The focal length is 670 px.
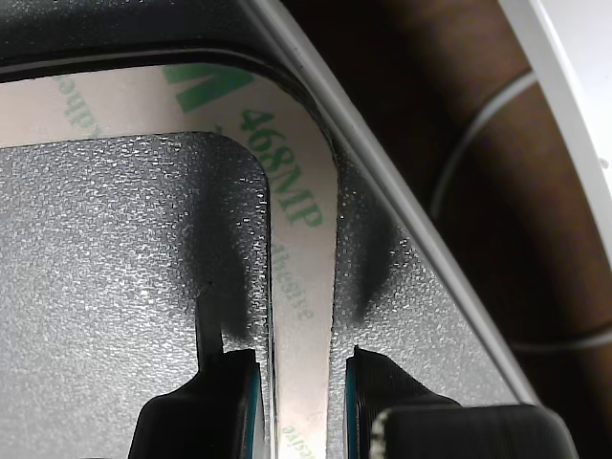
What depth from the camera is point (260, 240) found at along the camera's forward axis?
12.3 cm

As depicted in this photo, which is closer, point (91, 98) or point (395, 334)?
point (91, 98)

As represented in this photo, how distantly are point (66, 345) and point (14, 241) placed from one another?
0.028m

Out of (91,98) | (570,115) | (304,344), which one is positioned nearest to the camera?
(91,98)

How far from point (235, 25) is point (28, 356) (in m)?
0.085

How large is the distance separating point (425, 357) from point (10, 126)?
100 mm

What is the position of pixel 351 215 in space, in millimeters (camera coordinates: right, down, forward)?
(6, -5, 123)

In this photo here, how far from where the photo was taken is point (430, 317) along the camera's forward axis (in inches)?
5.46

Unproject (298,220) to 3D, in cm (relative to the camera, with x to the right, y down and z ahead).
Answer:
(-0.3, -0.4, 10.8)

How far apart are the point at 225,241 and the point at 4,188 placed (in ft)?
0.146

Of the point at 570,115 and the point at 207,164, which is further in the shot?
the point at 570,115

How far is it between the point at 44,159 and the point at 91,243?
0.76 inches

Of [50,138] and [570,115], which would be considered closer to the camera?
[50,138]

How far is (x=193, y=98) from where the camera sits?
94 mm

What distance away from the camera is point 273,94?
0.096 meters

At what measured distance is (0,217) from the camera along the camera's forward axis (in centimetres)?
11.3

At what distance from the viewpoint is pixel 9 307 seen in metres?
0.124

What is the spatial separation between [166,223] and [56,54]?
3.8 centimetres

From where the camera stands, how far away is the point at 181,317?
0.428 ft

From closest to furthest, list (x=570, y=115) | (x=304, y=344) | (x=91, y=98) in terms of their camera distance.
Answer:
(x=91, y=98) → (x=304, y=344) → (x=570, y=115)

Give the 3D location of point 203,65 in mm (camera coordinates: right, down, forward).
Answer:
(-16, -26, 92)

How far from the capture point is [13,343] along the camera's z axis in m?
0.129

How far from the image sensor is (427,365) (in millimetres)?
146
